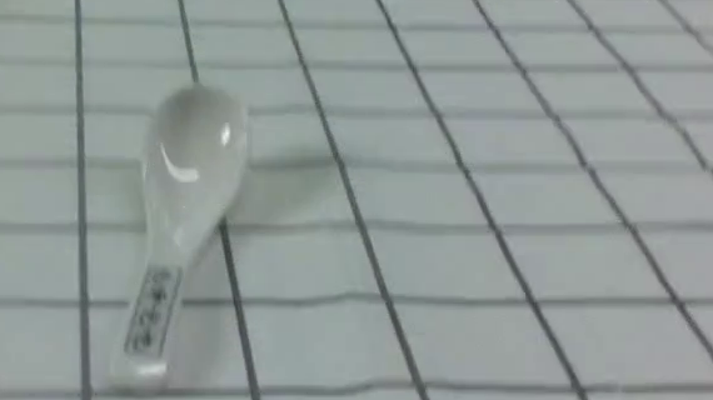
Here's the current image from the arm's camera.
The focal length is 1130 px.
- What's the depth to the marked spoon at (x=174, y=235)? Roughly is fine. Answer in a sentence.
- The image puts the marked spoon at (x=174, y=235) at a depth of 37 centimeters.
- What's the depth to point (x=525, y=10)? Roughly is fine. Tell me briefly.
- The image puts point (x=525, y=10) at a depth of 57 centimeters.
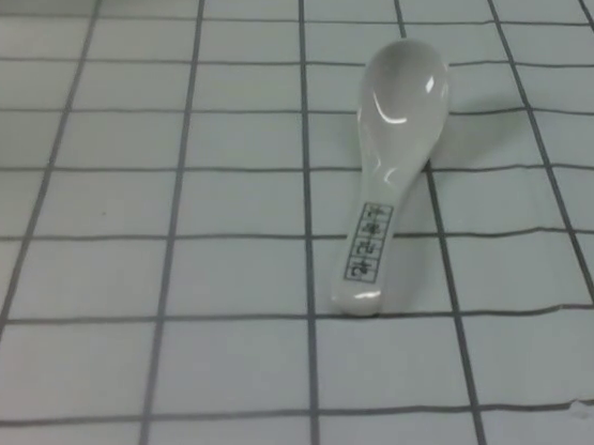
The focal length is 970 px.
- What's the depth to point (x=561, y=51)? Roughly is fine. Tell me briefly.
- The image puts point (x=561, y=51) at a depth of 45 centimeters.
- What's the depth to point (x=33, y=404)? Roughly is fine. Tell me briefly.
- The image puts point (x=33, y=404) at a depth of 29 centimeters.
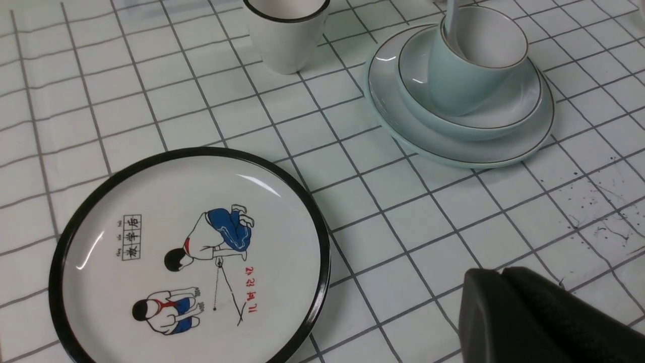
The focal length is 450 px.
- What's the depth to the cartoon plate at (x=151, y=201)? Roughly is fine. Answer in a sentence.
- The image puts the cartoon plate at (x=151, y=201) at a depth of 35 centimeters.
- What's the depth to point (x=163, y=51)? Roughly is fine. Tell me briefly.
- The image puts point (x=163, y=51) at a depth of 45 centimeters.
